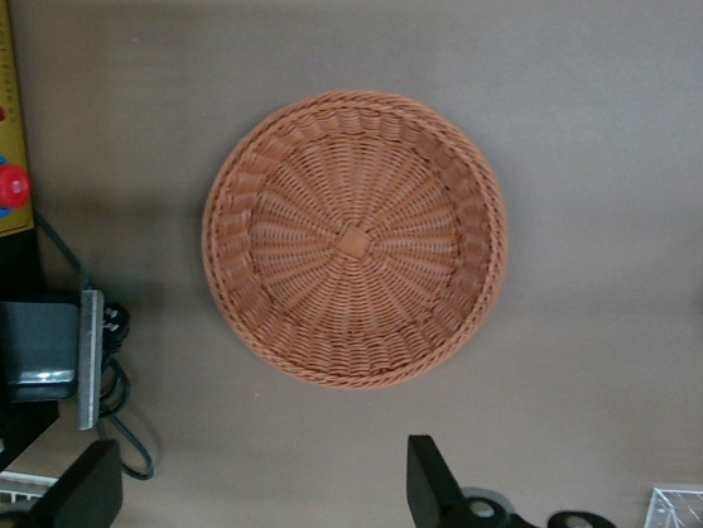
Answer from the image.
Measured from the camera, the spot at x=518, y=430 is 584 mm away.
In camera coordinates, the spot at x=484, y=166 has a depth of 451 mm.
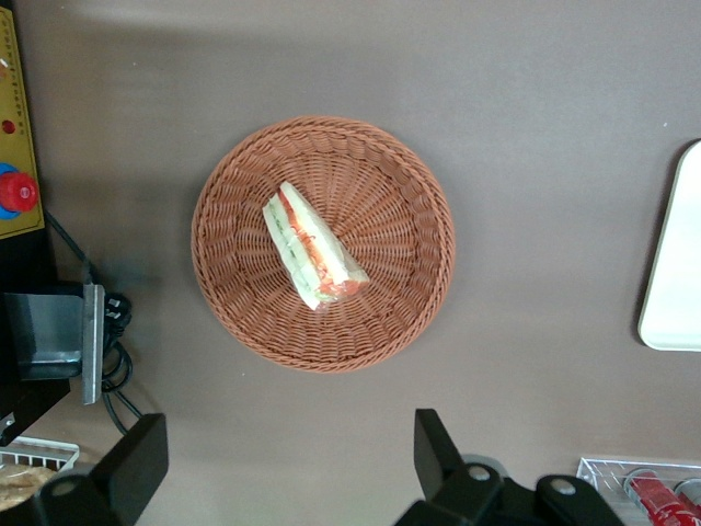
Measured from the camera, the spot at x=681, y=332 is 551 mm away.
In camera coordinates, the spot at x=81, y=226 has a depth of 526 mm.
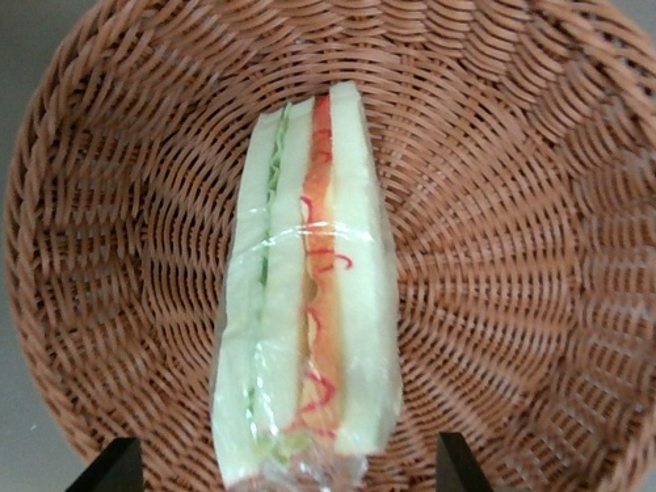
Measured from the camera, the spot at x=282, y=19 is 217 mm away.
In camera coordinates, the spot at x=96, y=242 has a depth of 248 mm.
